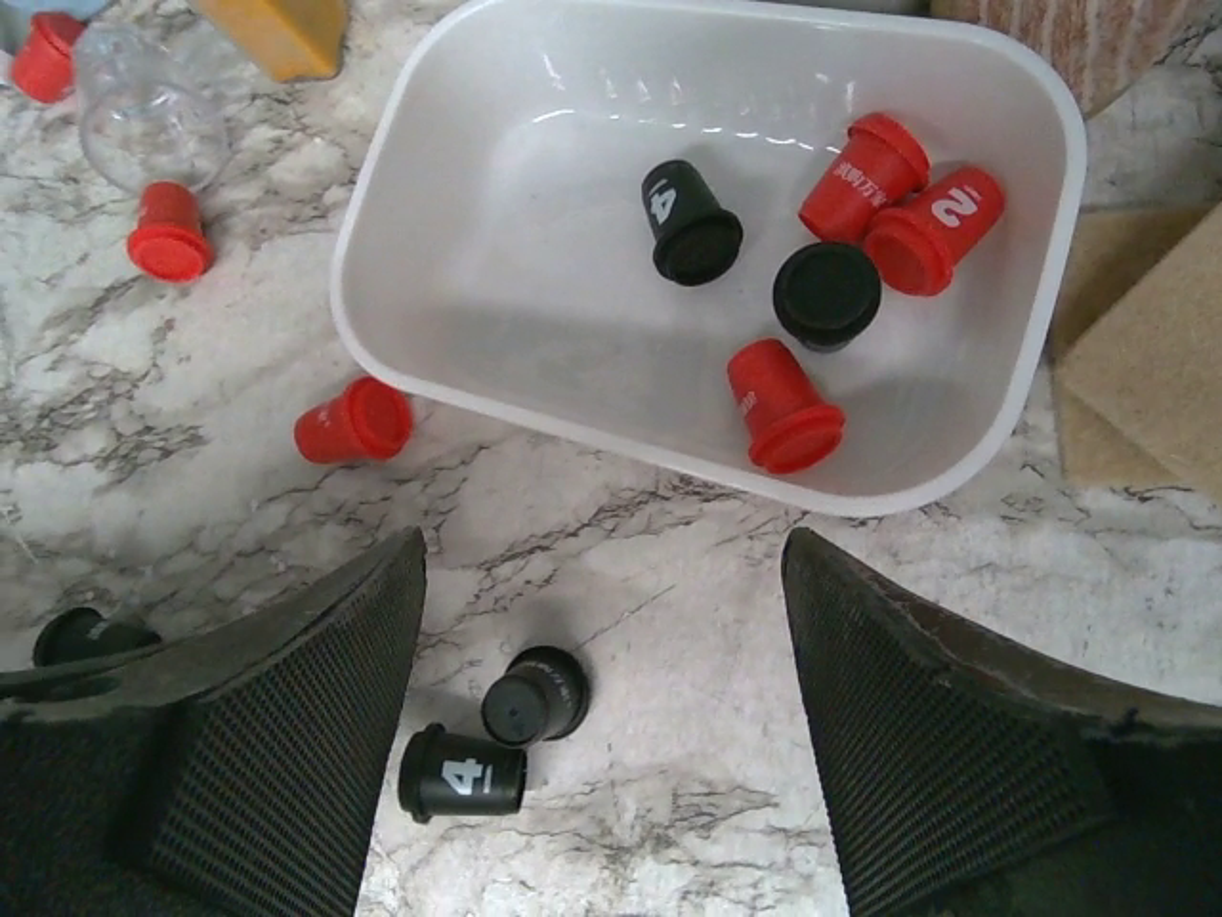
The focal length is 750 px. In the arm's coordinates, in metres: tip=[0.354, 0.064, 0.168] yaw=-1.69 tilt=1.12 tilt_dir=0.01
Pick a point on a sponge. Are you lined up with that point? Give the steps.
Sponge: pixel (291, 37)
Where the gripper would land if lowered straight down: (706, 595)
Gap right in the picture ≈ -0.182 m
Gap up in the picture ≈ 0.262 m
Picture right, in the arm's axes = (cos(yaw), sin(yaw)) = (cos(-1.69), sin(-1.69)) = (-0.119, -0.993)
Picture up, in the arm's axes = (-sin(yaw), cos(yaw)) = (0.993, -0.119)
Move = gap right × picture right + gap up × picture up = -0.182 × (-0.119, -0.993) + 0.262 × (0.993, -0.119) = (0.282, 0.150) m
New position = tip + move = (0.354, 0.064) + (0.282, 0.150) = (0.636, 0.214) m
Distance to move = √(0.282² + 0.150²) = 0.319 m
Lined up (within 0.02 m)? 0.319 ≥ 0.02, so no
